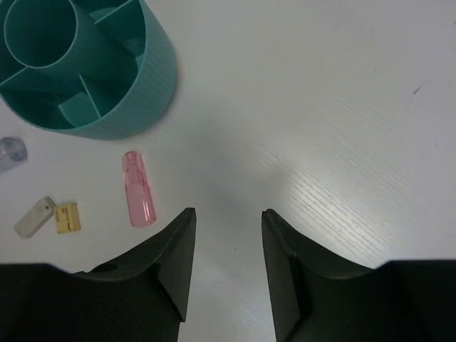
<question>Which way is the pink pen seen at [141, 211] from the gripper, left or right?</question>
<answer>For the pink pen seen at [141, 211], it's left.</answer>
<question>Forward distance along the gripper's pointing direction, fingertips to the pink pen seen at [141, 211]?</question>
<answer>Approximately 8.9cm.</answer>
